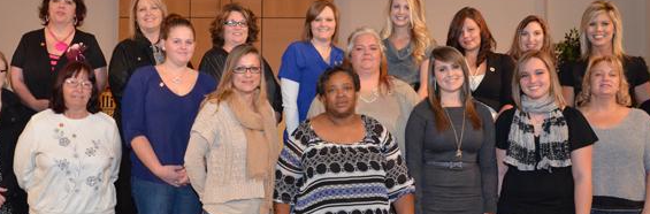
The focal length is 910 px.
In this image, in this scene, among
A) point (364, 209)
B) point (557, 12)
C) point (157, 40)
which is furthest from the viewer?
point (557, 12)

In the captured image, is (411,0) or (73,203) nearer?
(73,203)

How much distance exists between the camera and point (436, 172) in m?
3.75

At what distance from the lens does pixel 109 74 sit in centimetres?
447

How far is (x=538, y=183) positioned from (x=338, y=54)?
127 centimetres

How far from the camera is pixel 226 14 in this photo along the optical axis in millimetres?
4568

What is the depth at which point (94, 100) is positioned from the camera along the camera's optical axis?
4.03 metres

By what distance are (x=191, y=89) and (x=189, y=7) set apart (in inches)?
275

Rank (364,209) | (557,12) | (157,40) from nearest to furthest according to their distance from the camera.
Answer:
1. (364,209)
2. (157,40)
3. (557,12)

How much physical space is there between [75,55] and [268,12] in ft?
21.6

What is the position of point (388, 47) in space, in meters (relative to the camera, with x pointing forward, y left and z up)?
(4.68, -0.32, 0.30)

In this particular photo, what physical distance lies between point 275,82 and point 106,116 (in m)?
1.09

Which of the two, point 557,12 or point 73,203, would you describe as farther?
point 557,12

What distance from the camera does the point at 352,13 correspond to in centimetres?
1154

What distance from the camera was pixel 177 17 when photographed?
4211mm

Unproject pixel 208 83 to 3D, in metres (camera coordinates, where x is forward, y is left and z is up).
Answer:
(4.15, 0.53, 0.11)

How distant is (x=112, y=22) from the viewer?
1150cm

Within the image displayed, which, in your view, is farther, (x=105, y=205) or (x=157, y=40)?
(x=157, y=40)

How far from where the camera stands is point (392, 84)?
13.6 ft

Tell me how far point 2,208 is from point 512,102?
245cm

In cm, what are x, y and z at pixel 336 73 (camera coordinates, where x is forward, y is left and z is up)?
(366, -5, 14)

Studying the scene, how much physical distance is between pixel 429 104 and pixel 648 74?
150 centimetres

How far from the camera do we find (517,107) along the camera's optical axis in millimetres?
3949
